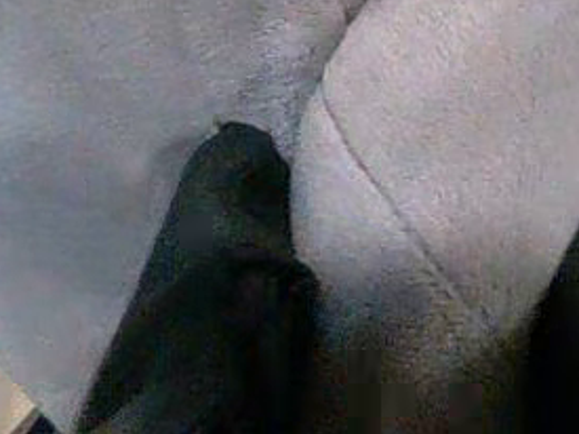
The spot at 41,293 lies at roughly 101 millimeters from the camera.
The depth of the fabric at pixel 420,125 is 68 millimeters.
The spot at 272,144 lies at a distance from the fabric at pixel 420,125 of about 20 millimeters.
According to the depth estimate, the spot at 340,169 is 70 millimeters from the camera.
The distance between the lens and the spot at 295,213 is 73 millimeters.
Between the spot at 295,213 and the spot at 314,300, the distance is 8 millimeters.
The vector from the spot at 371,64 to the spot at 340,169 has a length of 10 millimeters.
